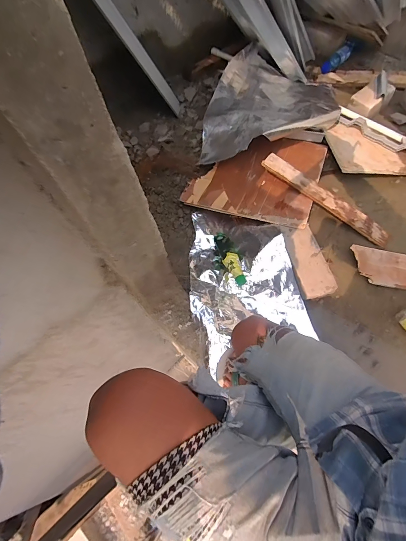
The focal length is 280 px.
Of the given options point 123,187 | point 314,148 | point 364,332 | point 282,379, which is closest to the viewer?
point 123,187

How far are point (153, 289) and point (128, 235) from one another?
238mm

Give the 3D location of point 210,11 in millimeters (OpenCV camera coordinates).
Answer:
(46, -1224, 1322)

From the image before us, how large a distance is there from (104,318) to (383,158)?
1.20 m

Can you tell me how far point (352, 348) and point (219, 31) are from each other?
1565mm

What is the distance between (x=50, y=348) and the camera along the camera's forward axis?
93.8 cm

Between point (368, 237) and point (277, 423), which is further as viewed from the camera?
point (368, 237)

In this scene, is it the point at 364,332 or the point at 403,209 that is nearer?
the point at 364,332

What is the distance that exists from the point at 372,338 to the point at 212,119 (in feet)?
3.23

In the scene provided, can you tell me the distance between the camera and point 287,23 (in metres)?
1.04

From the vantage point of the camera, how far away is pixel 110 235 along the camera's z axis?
1.683ft

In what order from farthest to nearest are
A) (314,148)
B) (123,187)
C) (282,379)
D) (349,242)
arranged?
(314,148) → (349,242) → (282,379) → (123,187)

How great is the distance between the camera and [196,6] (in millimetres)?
1310

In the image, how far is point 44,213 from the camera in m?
0.62

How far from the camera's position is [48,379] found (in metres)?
1.02

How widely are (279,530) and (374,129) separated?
1353 mm

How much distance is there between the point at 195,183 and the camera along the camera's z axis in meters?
1.04

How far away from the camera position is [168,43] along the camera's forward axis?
4.329 feet

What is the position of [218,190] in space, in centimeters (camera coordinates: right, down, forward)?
(6.5, -28.9, 100.9)

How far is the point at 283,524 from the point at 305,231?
0.74m

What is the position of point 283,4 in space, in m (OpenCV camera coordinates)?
(0.294, -0.943, 0.962)

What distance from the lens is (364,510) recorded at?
29.4cm

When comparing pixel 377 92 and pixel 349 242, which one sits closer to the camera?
pixel 349 242
